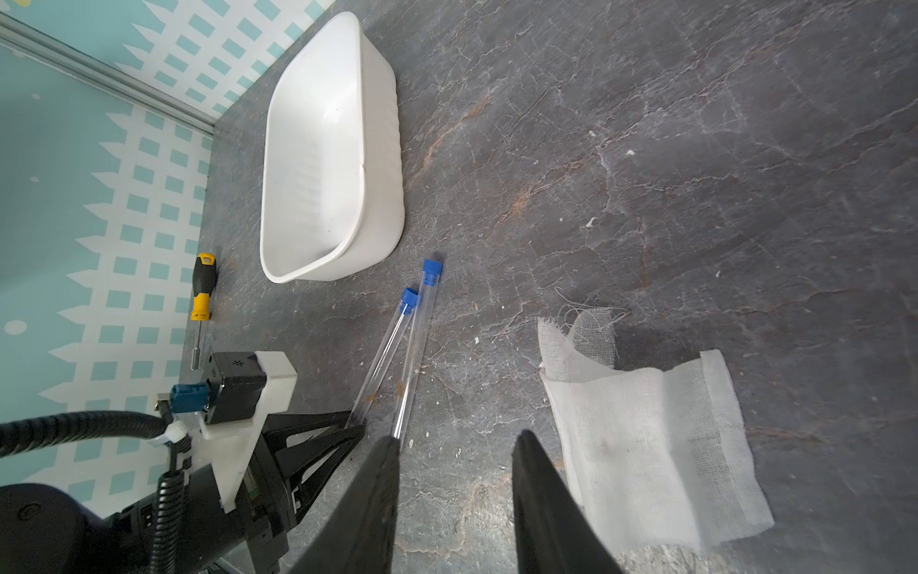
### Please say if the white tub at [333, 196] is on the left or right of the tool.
left

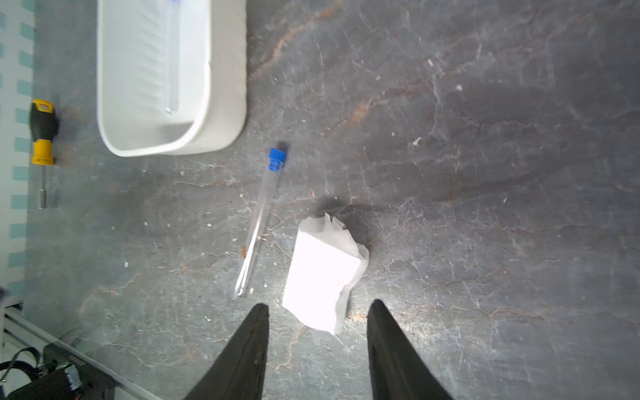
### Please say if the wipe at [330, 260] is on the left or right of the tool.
right

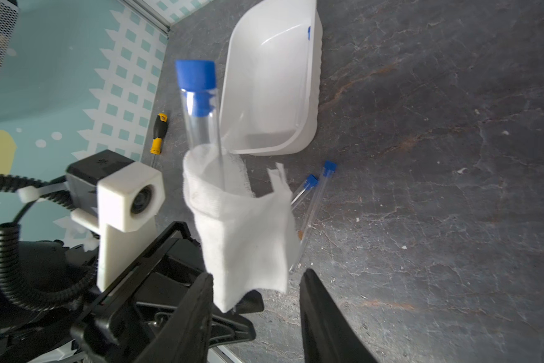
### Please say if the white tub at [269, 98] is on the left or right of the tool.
right

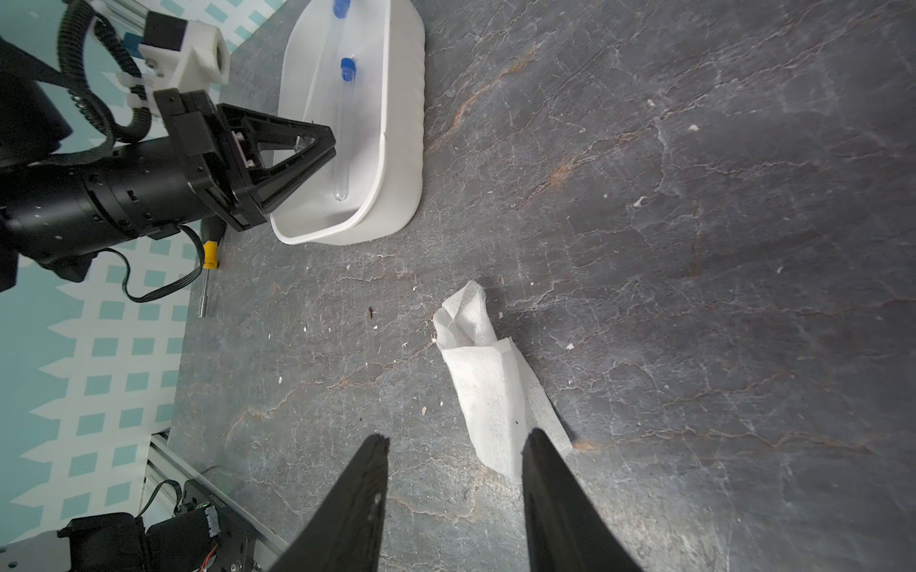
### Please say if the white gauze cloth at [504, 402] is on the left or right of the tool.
right

